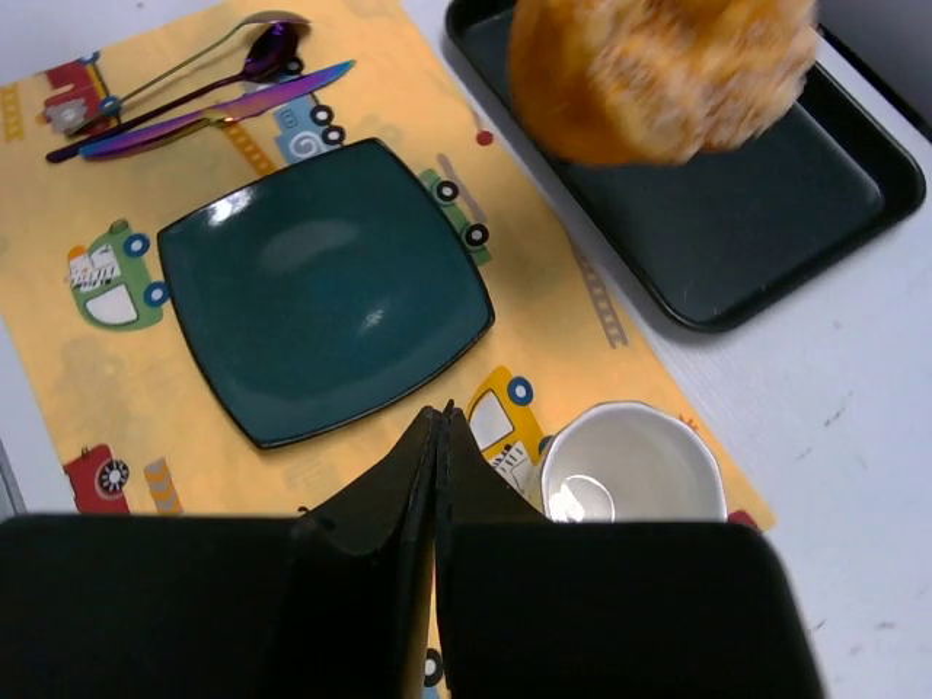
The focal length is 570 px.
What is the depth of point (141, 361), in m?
0.37
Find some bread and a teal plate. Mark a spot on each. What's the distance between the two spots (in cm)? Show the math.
Bread: at (619, 80), depth ≈ 22.3 cm
Teal plate: at (328, 290), depth ≈ 37.2 cm
Difference across the image ≈ 16.4 cm
Depth difference = 37.2 - 22.3 = 14.9 cm
Total distance = √(difference across the image² + depth difference²) = √(16.4² + 14.9²) = 22.2 cm
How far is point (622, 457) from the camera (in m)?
0.31
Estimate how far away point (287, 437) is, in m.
0.34
